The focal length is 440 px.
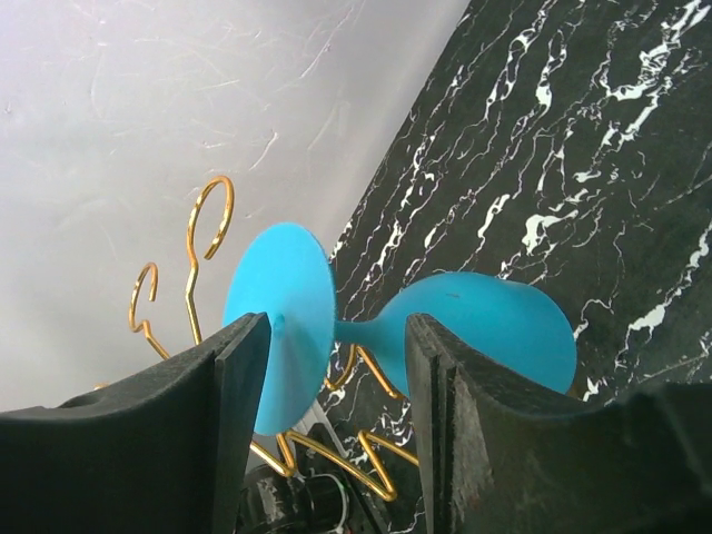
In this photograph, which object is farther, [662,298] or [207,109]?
[207,109]

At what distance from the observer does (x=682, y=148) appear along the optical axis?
33.6 centimetres

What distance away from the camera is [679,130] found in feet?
1.11

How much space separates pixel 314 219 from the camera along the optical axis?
0.66 meters

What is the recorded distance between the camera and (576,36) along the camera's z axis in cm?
42.0

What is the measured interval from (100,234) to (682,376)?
602 mm

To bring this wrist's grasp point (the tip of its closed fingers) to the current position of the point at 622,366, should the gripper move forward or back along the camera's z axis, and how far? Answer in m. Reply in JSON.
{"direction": "forward", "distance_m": 0.190}

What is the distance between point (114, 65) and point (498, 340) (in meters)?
0.46

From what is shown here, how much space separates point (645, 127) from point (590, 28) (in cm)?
12.4

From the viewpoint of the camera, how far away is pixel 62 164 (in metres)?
0.47

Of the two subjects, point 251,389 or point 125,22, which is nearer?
point 251,389

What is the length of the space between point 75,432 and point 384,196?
0.56m

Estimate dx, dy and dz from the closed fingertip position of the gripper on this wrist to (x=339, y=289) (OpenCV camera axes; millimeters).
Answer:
(-16, 10, 474)

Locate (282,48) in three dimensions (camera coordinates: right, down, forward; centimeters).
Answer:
(-8.6, -25.5, 49.8)

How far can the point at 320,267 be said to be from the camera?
0.14m

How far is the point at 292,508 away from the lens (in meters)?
0.45

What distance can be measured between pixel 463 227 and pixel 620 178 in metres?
0.16

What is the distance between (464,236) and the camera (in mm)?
476

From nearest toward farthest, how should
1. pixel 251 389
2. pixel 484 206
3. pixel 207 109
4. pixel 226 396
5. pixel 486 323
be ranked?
pixel 226 396, pixel 251 389, pixel 486 323, pixel 484 206, pixel 207 109

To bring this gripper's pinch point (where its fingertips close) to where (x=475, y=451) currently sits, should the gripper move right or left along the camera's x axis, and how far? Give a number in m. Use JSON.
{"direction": "right", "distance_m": 0.027}

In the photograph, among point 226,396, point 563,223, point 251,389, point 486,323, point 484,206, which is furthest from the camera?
point 484,206

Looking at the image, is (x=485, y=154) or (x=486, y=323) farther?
(x=485, y=154)

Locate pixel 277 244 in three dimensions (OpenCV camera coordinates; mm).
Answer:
(-30, -10, 165)

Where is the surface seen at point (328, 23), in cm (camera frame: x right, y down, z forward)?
(-3.3, -28.8, 50.5)

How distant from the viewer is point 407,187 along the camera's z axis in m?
0.56

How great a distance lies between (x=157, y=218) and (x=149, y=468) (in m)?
0.55

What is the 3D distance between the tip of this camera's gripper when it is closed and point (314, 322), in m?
0.01
